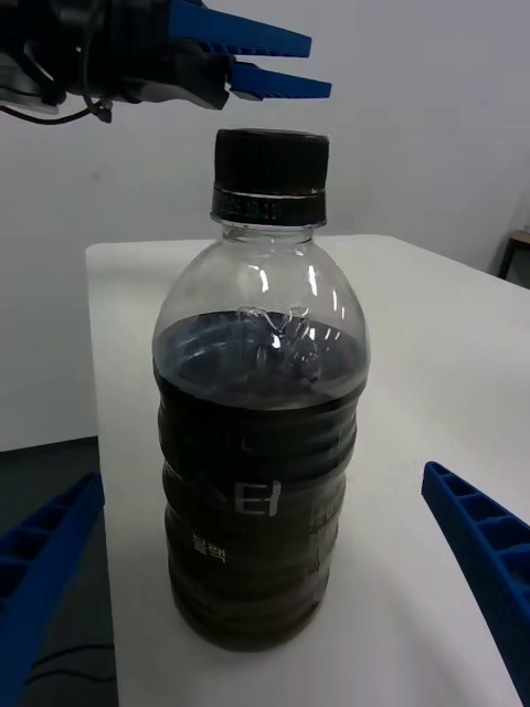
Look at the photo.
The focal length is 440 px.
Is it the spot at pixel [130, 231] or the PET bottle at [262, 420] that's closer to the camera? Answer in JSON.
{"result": "PET bottle at [262, 420]"}
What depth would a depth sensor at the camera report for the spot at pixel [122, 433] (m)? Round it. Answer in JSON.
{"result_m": 0.28}
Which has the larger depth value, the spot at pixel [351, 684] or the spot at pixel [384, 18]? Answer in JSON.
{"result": "spot at pixel [384, 18]"}
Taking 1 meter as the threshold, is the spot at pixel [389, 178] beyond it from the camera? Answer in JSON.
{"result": true}
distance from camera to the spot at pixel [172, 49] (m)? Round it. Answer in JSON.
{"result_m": 0.34}
